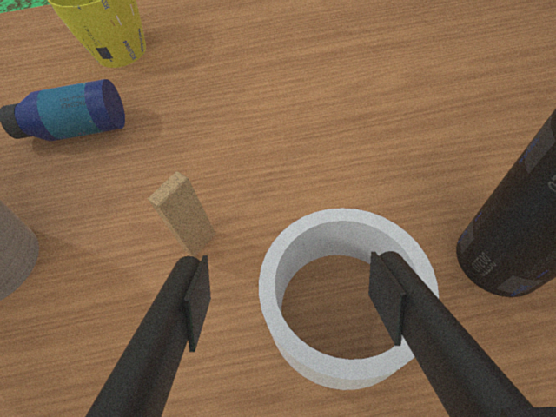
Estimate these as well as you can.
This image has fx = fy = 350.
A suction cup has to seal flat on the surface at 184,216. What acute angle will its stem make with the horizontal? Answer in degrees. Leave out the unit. 0
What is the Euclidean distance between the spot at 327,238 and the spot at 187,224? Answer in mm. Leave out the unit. 91
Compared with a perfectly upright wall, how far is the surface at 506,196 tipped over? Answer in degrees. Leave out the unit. 0
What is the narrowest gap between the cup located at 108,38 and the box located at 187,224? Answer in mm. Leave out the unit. 226
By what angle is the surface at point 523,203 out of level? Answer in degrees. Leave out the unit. 90
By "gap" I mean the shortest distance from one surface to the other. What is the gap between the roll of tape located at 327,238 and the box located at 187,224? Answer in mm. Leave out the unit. 58
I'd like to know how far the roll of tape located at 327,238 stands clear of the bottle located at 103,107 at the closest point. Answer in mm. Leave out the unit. 199
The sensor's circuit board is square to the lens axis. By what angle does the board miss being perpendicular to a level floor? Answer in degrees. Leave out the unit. 58
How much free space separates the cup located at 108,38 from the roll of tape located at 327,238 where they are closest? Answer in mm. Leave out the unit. 285
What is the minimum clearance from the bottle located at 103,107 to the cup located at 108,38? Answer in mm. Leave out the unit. 61
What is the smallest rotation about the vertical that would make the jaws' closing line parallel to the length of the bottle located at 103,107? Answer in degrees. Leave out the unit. 8
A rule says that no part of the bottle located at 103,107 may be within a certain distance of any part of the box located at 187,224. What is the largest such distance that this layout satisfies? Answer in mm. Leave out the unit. 133
